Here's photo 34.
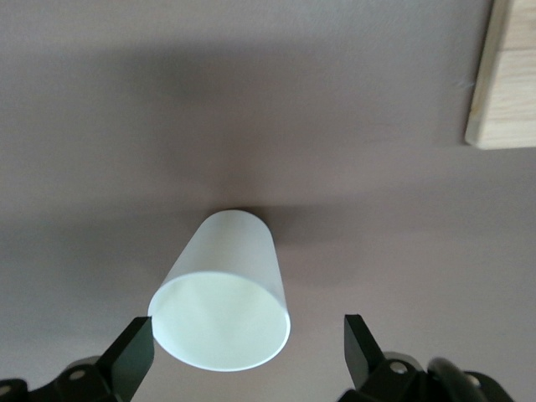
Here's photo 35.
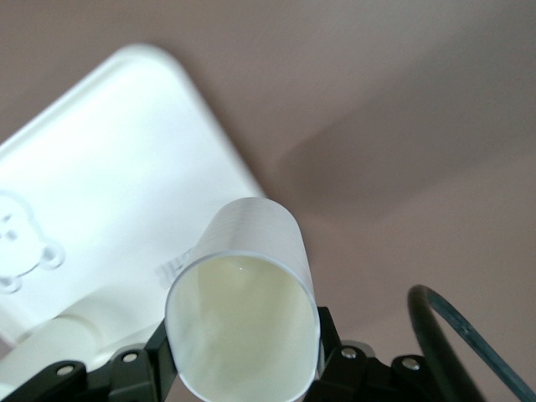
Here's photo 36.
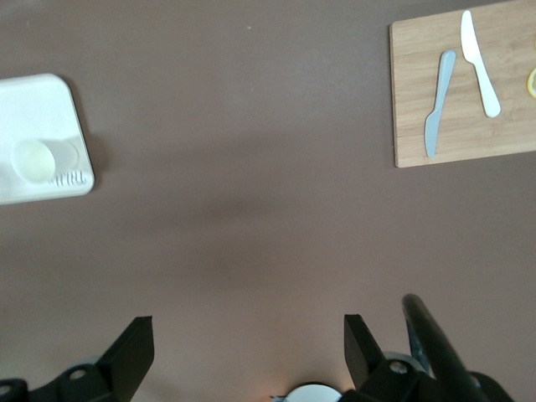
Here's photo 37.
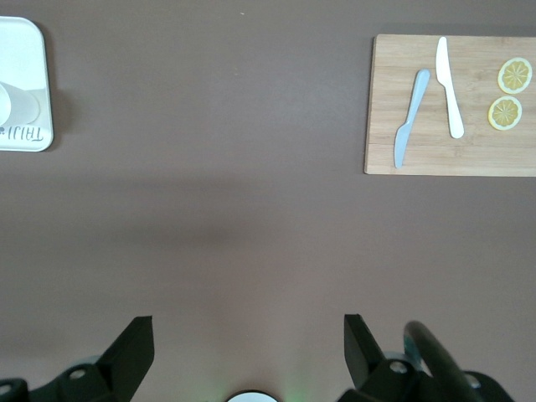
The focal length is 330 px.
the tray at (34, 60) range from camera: 55.3 centimeters
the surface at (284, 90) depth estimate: 57.6 centimeters
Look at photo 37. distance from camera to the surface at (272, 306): 65.7 centimeters
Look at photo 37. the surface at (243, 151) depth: 59.5 centimeters
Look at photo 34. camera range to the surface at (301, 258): 25.1 centimeters
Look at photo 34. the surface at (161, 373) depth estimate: 31.6 centimeters
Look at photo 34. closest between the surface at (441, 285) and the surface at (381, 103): The surface at (381, 103)
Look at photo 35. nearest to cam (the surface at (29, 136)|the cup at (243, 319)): The cup at (243, 319)
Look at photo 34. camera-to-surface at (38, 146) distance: 20.9 centimeters
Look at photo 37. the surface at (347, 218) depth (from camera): 62.4 centimeters
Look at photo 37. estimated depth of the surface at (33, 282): 63.8 centimeters
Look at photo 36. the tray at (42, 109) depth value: 59.3 centimeters
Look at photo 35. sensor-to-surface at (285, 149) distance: 24.0 centimeters
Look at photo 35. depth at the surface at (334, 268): 27.5 centimeters
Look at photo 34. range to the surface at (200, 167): 21.6 centimeters
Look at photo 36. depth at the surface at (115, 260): 67.6 centimeters
